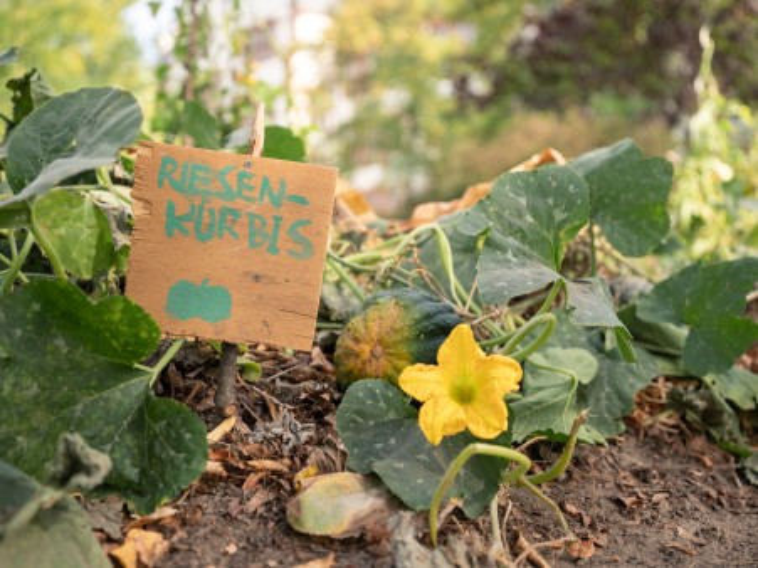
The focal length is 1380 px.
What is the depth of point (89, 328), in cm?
140.4
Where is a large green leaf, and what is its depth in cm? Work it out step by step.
Position in the image: (409, 449)
Opposite edges: (340, 405), (489, 499)
Size in pixels = √((489 - 340)² + (499 - 405)²) = 176 px
Physical size ≈ 18.9 cm
Distance from the camera = focal length · physical size / size in pixels = 1380 · 18.9 / 176 = 148.2 cm
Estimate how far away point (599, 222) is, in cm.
190.0
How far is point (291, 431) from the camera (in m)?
1.571
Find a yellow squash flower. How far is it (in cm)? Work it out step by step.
Position in the image: (463, 389)
Opposite edges: (421, 400), (520, 368)
Size in pixels = √((520 - 421)² + (400 - 368)²) = 104 px
Physical size ≈ 10.8 cm
Distance from the camera = focal length · physical size / size in pixels = 1380 · 10.8 / 104 = 143.3 cm
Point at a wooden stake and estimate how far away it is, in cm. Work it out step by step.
Position in the image: (231, 348)
Opposite edges: (224, 415), (261, 103)
Size in pixels = √((261 - 224)² + (415 - 103)²) = 314 px
Physical size ≈ 35.5 cm
Distance from the camera = focal length · physical size / size in pixels = 1380 · 35.5 / 314 = 156.0 cm
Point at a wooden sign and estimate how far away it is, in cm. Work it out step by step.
Position in the image: (229, 244)
Opposite edges: (135, 184), (318, 301)
Size in pixels = √((318 - 135)² + (301 - 184)²) = 217 px
Physical size ≈ 23.7 cm
Distance from the camera = focal length · physical size / size in pixels = 1380 · 23.7 / 217 = 150.7 cm
